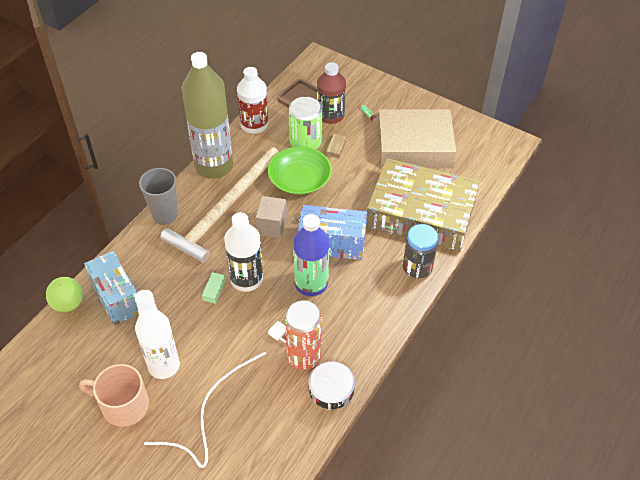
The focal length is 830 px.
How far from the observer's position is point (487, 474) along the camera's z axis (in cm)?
232.2

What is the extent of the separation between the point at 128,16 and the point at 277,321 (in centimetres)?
233.6

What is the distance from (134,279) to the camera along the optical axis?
1.695 metres

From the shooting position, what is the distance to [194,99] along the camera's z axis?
5.510ft

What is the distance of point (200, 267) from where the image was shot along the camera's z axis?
1714 mm

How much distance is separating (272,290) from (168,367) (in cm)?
27.0

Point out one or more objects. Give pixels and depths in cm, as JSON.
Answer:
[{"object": "can", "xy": [305, 122], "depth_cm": 183.5}]

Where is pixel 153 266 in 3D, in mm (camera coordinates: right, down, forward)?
(-344, 55, 1715)

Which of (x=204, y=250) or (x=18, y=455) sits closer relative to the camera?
(x=18, y=455)

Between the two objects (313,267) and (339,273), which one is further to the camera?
(339,273)

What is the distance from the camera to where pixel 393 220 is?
1.733m

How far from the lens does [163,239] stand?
68.53 inches

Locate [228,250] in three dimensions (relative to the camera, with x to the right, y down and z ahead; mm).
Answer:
(-175, 20, 1589)

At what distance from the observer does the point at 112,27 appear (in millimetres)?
3506

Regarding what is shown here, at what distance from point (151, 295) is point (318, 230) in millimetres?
339

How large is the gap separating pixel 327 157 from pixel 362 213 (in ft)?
0.823

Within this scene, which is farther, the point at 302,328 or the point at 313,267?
the point at 313,267

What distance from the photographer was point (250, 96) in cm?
186.1
